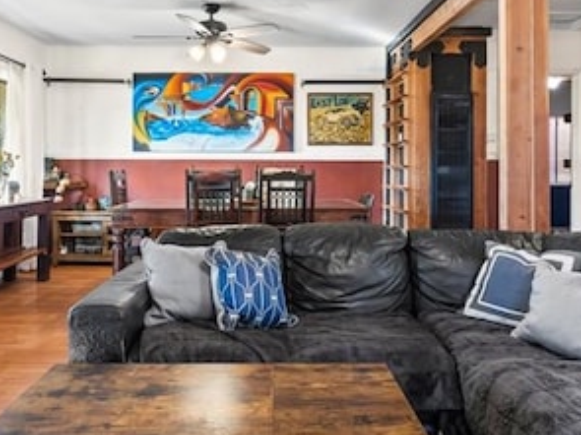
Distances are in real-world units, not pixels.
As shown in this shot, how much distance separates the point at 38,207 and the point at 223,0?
96.0 inches

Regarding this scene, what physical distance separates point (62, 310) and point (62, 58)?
133 inches

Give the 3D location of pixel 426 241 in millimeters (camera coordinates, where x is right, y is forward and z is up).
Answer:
(639, 3040, -105)

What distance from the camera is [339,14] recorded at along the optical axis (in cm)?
550

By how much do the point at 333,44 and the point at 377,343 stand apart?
194 inches

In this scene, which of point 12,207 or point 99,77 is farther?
point 99,77

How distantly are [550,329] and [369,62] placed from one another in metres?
5.11

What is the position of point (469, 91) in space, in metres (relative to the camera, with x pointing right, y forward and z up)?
(1.70, 6.00, 1.21)

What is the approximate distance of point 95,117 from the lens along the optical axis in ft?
22.4

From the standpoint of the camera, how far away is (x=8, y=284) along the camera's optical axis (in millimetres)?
5566

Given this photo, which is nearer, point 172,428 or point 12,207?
point 172,428

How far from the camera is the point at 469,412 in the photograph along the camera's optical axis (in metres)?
2.20

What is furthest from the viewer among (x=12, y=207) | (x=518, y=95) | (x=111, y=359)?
(x=12, y=207)

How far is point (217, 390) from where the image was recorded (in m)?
1.81

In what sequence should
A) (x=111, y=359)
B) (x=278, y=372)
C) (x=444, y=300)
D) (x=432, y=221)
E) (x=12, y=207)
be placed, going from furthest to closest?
(x=432, y=221), (x=12, y=207), (x=444, y=300), (x=111, y=359), (x=278, y=372)

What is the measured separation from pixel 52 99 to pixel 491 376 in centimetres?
602

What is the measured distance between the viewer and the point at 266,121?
6.86m

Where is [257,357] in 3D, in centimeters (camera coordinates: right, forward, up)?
(-13, 238, -51)

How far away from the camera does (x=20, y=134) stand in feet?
20.1

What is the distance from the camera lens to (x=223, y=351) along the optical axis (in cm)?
237

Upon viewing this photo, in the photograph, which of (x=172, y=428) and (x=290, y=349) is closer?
(x=172, y=428)

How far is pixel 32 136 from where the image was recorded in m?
6.35

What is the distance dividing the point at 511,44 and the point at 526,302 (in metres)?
1.56
